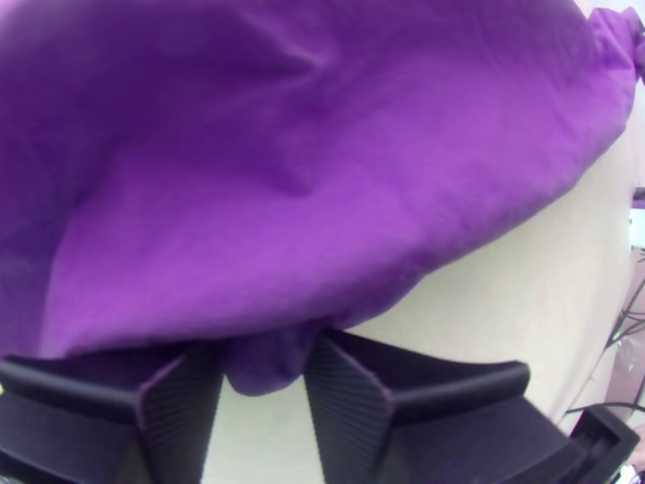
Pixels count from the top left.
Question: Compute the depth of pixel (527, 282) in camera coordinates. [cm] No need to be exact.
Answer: about 16 cm

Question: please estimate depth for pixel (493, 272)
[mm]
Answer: about 148 mm

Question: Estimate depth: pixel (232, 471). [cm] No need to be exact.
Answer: about 12 cm

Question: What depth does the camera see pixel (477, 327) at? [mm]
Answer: about 149 mm

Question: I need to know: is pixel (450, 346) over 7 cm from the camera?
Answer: yes

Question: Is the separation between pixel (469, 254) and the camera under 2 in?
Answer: no

